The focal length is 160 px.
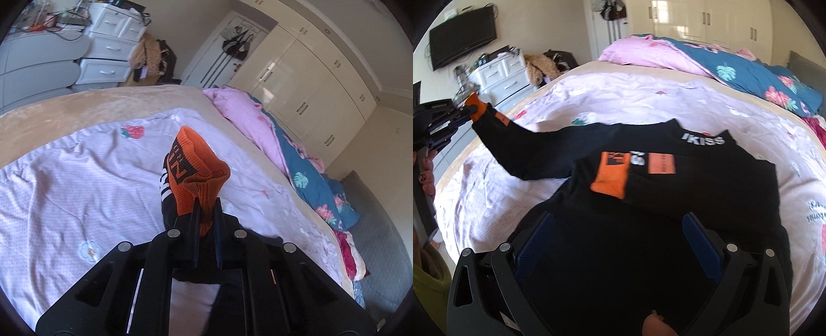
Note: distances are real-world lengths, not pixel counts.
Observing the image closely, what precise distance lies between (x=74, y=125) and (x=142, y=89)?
1.476 feet

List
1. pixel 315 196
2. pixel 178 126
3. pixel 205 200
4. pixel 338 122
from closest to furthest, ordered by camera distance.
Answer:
pixel 205 200, pixel 178 126, pixel 315 196, pixel 338 122

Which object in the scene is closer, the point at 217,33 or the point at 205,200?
the point at 205,200

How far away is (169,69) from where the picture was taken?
1.76 m

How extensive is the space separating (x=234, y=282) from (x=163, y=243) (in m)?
0.25

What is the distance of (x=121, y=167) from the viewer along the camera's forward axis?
0.910 feet

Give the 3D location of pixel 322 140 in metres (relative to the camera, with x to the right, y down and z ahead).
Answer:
(2.077, -0.441, 2.275)

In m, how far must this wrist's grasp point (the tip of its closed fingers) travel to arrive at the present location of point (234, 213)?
0.28

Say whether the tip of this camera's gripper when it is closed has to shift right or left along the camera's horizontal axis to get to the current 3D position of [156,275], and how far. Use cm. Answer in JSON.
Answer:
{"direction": "left", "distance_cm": 1.8}

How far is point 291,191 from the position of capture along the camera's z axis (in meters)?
0.90

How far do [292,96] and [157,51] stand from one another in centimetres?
209.7

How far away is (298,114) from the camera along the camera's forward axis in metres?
2.25

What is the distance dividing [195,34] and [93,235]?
3084 mm

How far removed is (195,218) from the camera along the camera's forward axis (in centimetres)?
8.8

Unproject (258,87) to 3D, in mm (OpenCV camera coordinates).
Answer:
(836, -1255, 2263)

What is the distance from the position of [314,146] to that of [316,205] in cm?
194.4

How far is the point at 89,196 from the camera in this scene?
0.677 ft

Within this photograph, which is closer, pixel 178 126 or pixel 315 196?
pixel 178 126

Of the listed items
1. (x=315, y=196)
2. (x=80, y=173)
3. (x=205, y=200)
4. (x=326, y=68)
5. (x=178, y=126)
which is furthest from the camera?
(x=326, y=68)

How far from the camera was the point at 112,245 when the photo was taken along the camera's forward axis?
18.1 centimetres

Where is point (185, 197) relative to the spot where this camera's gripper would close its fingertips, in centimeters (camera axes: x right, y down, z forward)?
(-1.5, -1.1, -1.6)

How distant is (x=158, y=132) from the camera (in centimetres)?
43.3

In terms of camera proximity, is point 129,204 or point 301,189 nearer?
point 129,204

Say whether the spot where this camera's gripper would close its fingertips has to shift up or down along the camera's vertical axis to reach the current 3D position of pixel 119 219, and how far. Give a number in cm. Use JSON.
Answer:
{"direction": "down", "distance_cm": 5.3}

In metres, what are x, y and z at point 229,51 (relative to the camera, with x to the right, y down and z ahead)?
(0.457, -2.200, 2.502)

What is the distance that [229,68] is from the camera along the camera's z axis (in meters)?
2.74

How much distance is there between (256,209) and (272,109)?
2.36m
